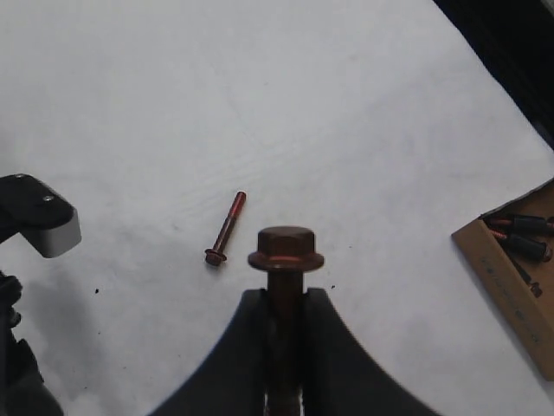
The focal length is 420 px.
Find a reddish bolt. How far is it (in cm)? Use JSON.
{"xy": [286, 251], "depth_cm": 9.9}
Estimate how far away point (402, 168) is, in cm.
44.2
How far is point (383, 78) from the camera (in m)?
0.48
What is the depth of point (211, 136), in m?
0.43
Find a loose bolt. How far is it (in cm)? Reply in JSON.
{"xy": [227, 227], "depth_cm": 39.0}
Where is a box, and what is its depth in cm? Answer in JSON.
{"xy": [506, 269], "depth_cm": 37.2}
